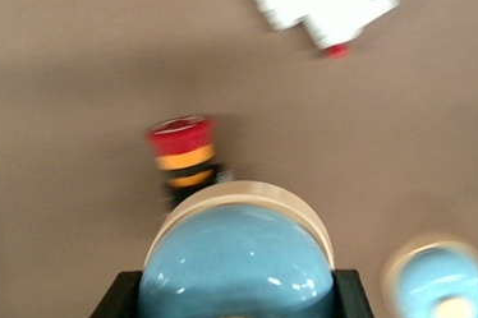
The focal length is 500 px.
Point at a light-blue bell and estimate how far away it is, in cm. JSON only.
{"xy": [237, 305], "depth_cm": 12.5}
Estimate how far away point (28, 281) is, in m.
0.348
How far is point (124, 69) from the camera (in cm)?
31.8
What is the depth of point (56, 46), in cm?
31.6
